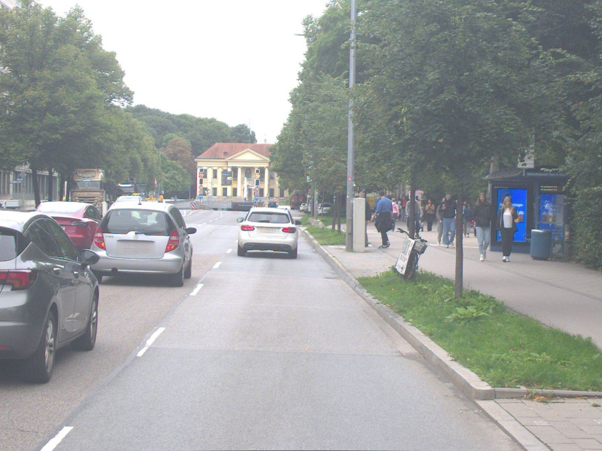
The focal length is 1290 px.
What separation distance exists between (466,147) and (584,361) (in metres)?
6.68

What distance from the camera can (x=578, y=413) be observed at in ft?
32.2

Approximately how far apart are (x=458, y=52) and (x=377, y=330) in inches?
170

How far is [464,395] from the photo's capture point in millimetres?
11021

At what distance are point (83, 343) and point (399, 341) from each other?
433cm

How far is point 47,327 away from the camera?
10118 millimetres

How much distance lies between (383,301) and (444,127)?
4311 millimetres

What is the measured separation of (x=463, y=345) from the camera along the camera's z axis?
13.7m

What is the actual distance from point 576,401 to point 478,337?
14.5 ft

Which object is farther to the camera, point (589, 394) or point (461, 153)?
point (461, 153)

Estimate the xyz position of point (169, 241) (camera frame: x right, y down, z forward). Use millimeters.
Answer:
(-2375, 288, 23207)

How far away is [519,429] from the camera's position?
9.28 metres

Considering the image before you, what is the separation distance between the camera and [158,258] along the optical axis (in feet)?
75.9

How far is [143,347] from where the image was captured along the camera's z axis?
13786 mm

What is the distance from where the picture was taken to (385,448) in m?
8.53

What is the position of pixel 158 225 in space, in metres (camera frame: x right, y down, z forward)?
(-2.56, -0.01, 23.21)

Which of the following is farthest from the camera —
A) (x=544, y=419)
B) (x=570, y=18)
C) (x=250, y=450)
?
(x=570, y=18)

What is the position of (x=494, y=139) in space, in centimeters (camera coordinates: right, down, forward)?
(286, -127, 1909)

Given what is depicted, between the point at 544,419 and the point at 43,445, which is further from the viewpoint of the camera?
the point at 544,419

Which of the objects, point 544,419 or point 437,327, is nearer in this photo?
point 544,419

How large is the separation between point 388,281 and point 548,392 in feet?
47.5

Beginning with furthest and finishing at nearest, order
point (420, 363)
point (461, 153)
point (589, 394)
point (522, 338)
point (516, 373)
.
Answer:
point (461, 153)
point (522, 338)
point (420, 363)
point (516, 373)
point (589, 394)

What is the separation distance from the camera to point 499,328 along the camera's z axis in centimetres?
1596
